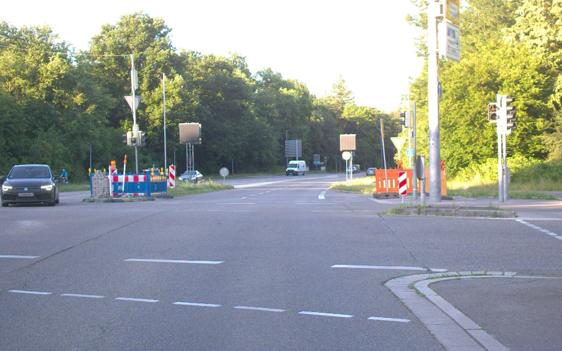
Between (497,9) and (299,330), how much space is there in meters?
69.7

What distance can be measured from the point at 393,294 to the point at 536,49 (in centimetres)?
5413

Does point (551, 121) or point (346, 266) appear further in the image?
point (551, 121)

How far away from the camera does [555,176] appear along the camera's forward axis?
4915 centimetres

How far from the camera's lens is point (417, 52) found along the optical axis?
7780 cm

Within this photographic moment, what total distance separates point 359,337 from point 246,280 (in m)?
3.83

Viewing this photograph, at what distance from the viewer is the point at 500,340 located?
27.3ft

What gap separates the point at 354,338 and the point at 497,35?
73700 mm

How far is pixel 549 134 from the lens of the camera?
6005 cm

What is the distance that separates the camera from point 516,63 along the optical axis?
204 ft

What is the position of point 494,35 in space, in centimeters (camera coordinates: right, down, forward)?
(1638, -1068, 7760)

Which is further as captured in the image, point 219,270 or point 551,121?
point 551,121

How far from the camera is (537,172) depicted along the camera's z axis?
5171 cm

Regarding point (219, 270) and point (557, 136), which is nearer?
point (219, 270)

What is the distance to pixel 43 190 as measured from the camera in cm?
3388

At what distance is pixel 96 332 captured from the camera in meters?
8.63

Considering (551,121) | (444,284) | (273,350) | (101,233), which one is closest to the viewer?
(273,350)

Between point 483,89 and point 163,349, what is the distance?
179 ft

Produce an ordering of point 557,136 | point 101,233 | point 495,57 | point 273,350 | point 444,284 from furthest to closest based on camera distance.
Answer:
point 495,57 > point 557,136 > point 101,233 > point 444,284 > point 273,350

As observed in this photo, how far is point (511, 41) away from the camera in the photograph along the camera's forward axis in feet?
244

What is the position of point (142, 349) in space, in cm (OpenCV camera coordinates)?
(-109, 136, 794)

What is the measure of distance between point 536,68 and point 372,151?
14916 millimetres

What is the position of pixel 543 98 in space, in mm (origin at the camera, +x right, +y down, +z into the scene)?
(16521, -4810, 63807)
